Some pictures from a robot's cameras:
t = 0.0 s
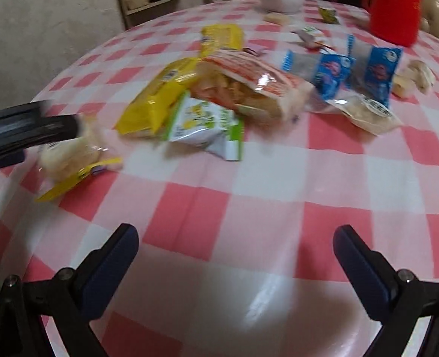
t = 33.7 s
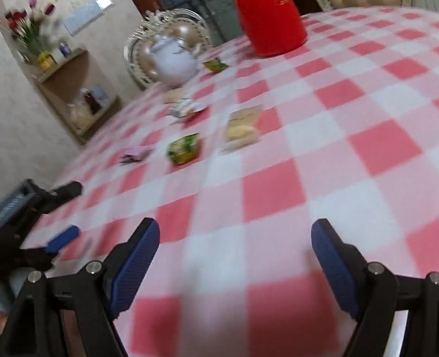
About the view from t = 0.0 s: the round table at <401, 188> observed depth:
0.149 m
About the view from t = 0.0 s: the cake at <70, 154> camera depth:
0.179 m
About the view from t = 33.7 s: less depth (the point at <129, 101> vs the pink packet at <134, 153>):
the pink packet at <134, 153>
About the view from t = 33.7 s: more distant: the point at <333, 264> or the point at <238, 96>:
the point at <238, 96>
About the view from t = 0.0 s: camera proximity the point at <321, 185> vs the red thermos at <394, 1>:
the point at <321, 185>
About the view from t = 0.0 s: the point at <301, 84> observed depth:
0.181 m
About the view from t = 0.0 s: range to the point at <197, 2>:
1.055 m
